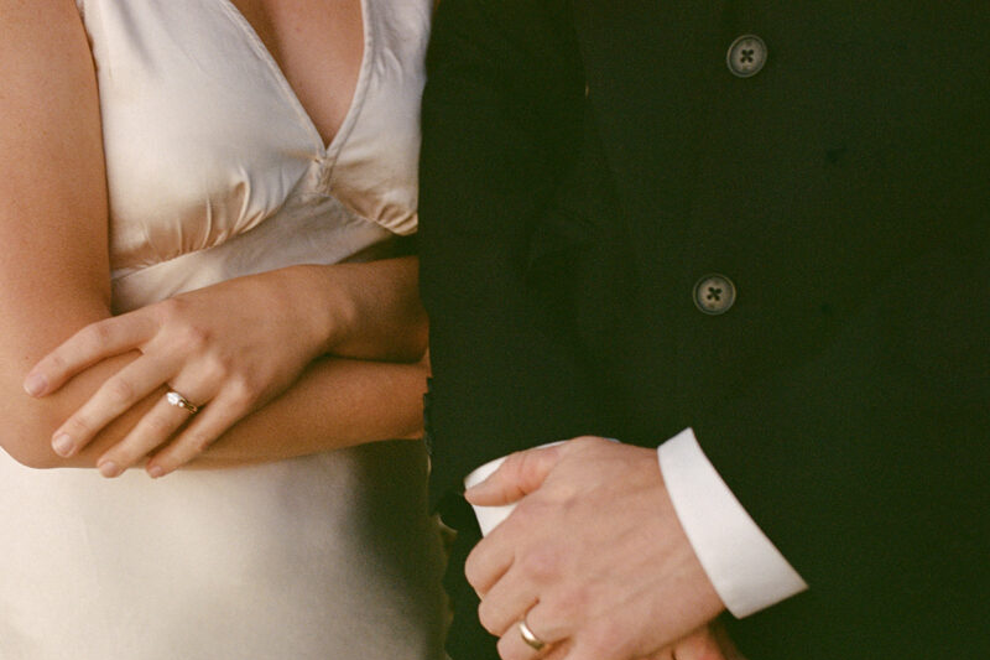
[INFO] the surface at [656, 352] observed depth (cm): 68.7
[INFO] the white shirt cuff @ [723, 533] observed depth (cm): 59.2
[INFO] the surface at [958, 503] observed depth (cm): 56.6
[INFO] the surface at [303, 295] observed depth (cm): 77.3
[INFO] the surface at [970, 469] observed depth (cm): 56.3
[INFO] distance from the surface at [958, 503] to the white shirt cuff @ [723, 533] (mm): 111
